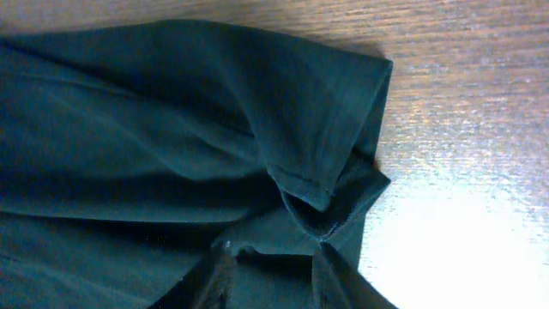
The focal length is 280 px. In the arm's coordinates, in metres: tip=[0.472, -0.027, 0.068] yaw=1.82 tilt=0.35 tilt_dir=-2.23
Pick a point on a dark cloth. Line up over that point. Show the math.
Dark cloth: at (190, 132)
Where the gripper would land: (296, 200)
Offset right in the image ≈ -0.068 m
Offset up in the image ≈ 0.035 m
Image right, in the arm's axes = (cos(yaw), sin(yaw)) = (cos(1.82), sin(1.82)) = (-0.247, 0.969)
Image up, in the arm's axes = (-sin(yaw), cos(yaw)) = (-0.969, -0.247)
Move = offset right * image right + offset up * image up = -0.068 * (-0.247, 0.969) + 0.035 * (-0.969, -0.247) = (-0.017, -0.075) m
Target = tip + move = (0.472, -0.027) + (-0.017, -0.075) = (0.455, -0.102) m
Distance to move = sqrt((-0.017)^2 + (-0.075)^2) = 0.077 m
Lined up before moving (within 0.02 m)? 0.077 >= 0.02, so no
